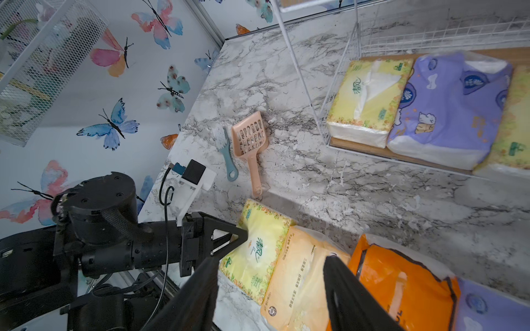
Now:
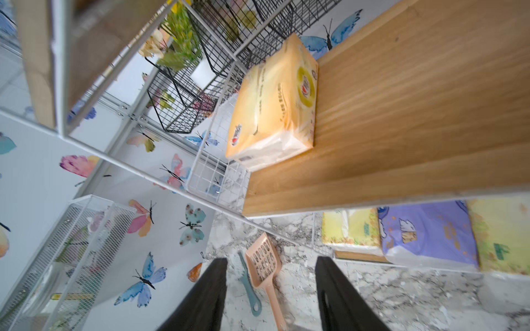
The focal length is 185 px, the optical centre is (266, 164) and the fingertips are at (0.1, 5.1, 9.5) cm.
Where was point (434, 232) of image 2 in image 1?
[459, 122]
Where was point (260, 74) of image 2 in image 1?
out of view
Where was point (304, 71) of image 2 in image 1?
out of view
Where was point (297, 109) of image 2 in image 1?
out of view
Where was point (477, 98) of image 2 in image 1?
out of view
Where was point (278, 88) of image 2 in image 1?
out of view
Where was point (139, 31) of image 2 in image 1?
out of view
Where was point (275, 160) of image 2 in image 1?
out of view
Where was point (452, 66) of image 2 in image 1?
out of view
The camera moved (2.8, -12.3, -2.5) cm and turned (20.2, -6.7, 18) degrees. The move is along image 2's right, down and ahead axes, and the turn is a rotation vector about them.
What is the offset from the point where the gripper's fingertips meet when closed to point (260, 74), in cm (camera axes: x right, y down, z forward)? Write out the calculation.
Match in image 1: out of view, so can't triangulate
Depth ~ 22.7 cm
Right of the camera ~ -0.7 cm
Down from the camera ~ -10.4 cm
From the fingertips = (right, down, depth) - fingertips = (-0.7, -10.4, 22.7) - (0.1, 5.1, 9.5) = (-0.8, -15.5, 13.2) cm
Between the fingers? no
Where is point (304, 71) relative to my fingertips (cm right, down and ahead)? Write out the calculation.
Match in image 1: out of view, so can't triangulate
Depth ~ 20.0 cm
Right of the camera ~ 4.1 cm
Down from the camera ~ -9.4 cm
From the fingertips = (right, down, depth) - fingertips = (4.1, -9.4, 20.0) - (0.1, 5.1, 9.5) = (4.0, -14.5, 10.5) cm
Between the fingers? no
